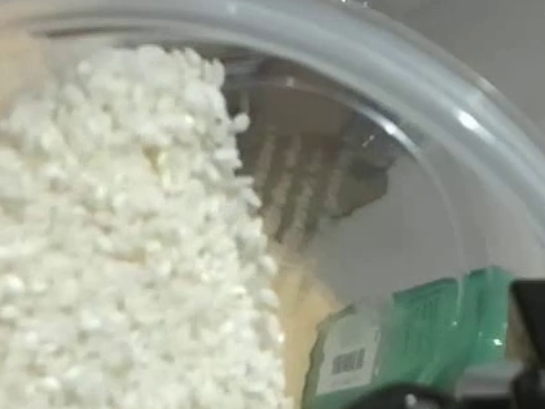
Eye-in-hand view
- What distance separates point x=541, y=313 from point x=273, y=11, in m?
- 0.063 m.
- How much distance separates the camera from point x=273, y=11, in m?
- 0.145 m.
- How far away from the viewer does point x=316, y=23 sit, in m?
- 0.144 m.
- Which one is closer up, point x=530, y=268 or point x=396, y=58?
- Point x=396, y=58.
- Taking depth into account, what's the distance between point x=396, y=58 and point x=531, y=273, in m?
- 0.046 m.
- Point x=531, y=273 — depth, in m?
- 0.161 m.
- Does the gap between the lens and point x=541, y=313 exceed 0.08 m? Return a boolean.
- True
